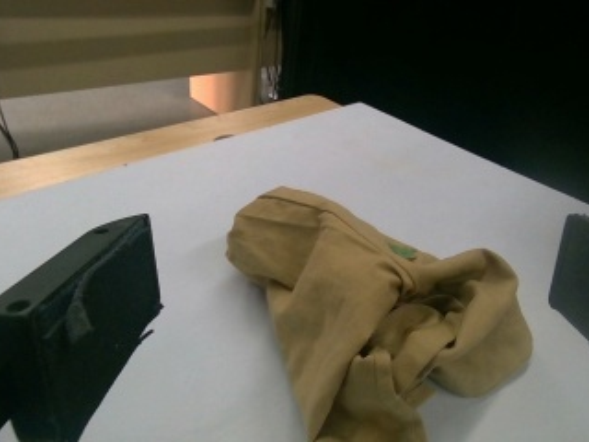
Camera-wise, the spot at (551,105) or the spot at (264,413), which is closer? the spot at (264,413)
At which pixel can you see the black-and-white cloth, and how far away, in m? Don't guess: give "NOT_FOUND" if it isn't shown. NOT_FOUND
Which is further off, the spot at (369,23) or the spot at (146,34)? the spot at (146,34)
